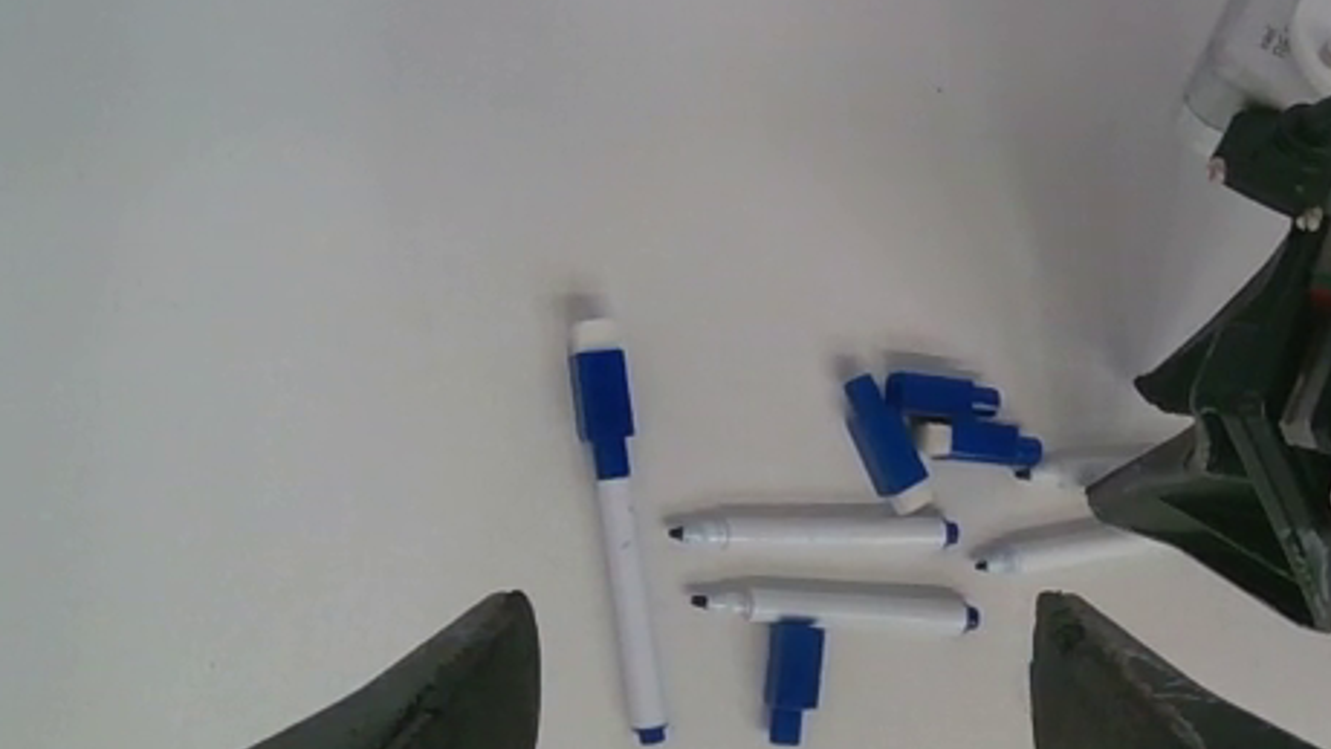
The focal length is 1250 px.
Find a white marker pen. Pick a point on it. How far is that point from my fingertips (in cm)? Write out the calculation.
Where the fingertips would meet: at (783, 616), depth ≈ 14.9 cm
White marker pen: at (759, 527), depth ≈ 34.4 cm
Forward = object depth − fingertip depth = 34.4 − 14.9 = 19.5 cm
Right of the fingertips ≈ -0.9 cm
Down from the fingertips ≈ -0.1 cm
Straight-line distance = √(forward² + right² + down²) = √(19.5² + (-0.9)² + (-0.1)²) = 19.5 cm
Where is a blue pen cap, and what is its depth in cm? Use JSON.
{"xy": [930, 397], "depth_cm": 35.9}
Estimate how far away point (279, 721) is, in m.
0.301
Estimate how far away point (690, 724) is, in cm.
34.0
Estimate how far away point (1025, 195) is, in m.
0.387
